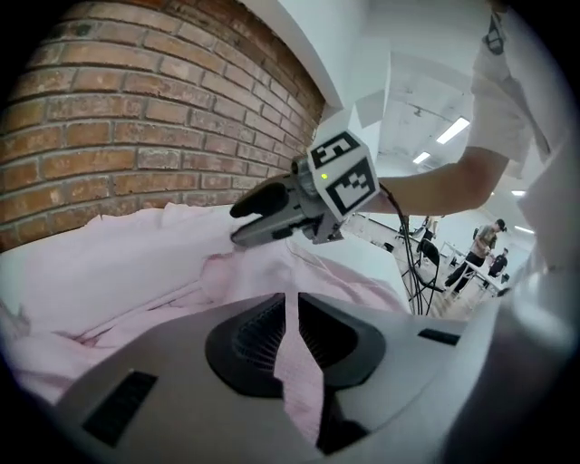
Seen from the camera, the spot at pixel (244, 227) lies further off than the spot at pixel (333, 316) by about 94 mm.
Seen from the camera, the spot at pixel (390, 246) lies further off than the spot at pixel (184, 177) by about 2012 mm.
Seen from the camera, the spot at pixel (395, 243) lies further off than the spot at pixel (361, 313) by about 3278 mm.
